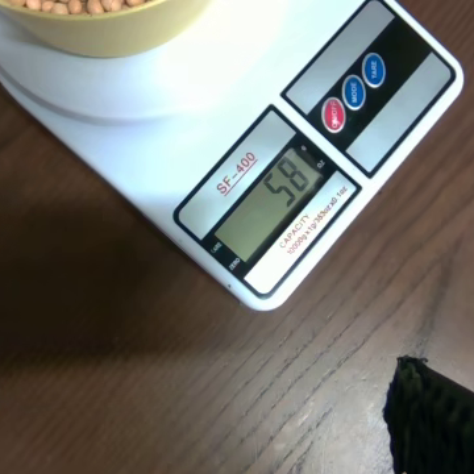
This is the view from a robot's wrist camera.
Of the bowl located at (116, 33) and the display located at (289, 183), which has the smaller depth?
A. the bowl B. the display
A.

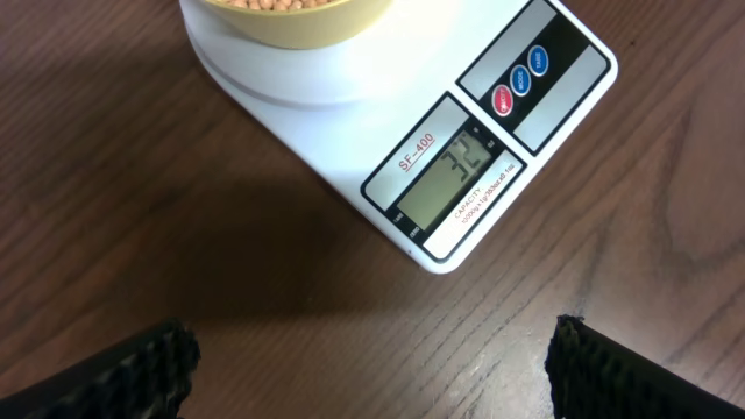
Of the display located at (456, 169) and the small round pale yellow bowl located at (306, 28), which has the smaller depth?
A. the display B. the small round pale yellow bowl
B.

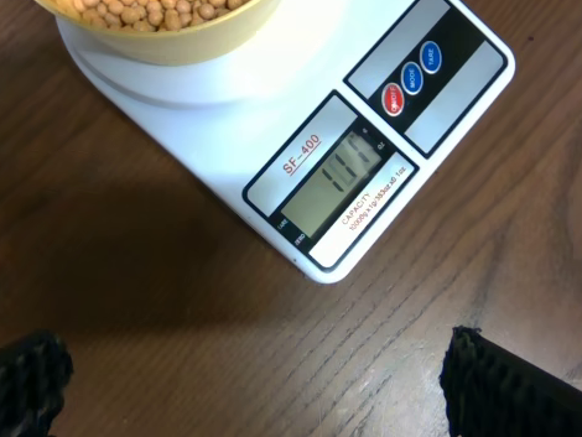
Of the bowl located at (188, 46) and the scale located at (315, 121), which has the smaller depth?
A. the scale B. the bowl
B.

